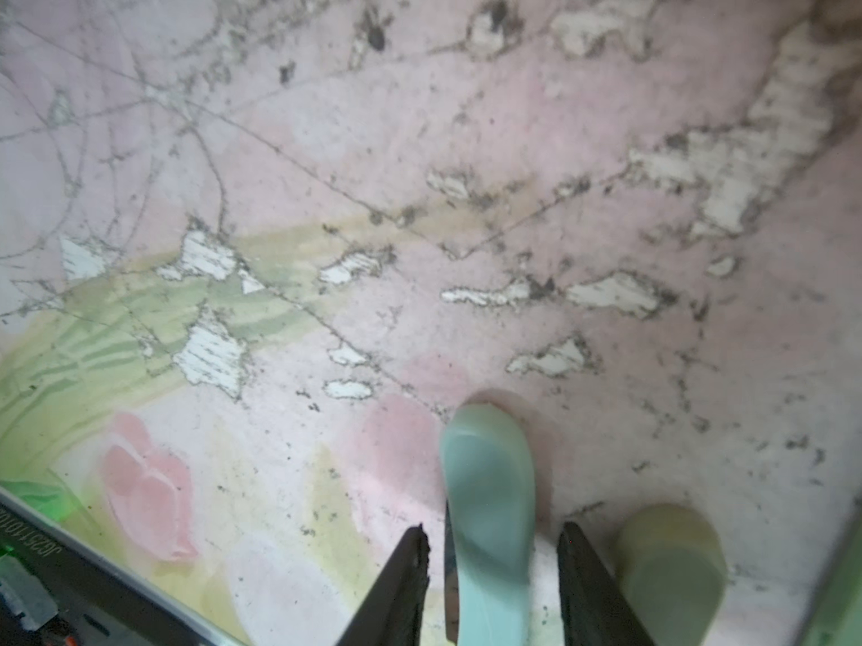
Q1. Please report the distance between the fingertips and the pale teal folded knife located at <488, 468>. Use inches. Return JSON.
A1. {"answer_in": 0.9}

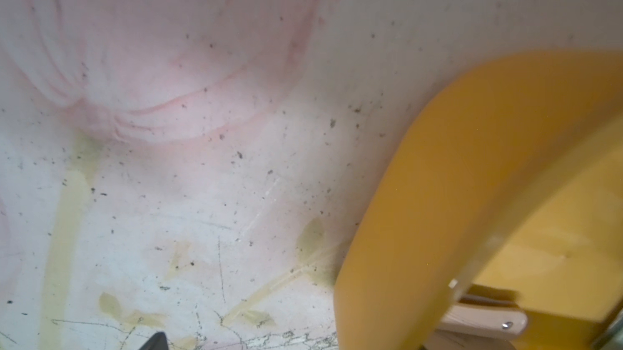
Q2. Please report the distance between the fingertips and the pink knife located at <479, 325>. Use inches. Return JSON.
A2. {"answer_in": 4.6}

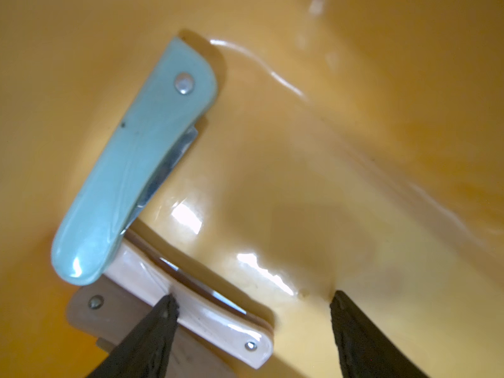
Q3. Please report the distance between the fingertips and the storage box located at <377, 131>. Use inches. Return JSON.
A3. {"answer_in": 3.4}

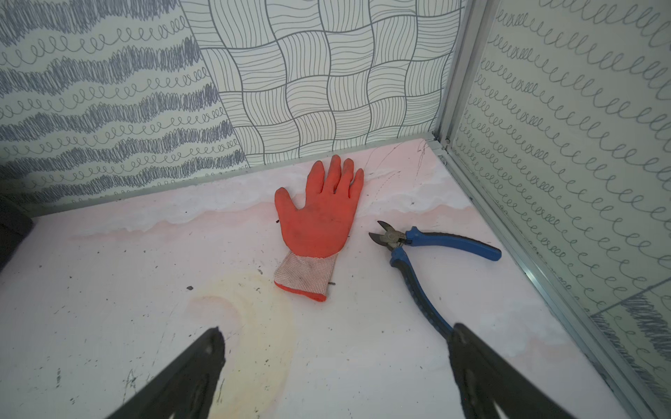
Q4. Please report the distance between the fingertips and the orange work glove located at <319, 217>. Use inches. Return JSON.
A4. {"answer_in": 9.2}

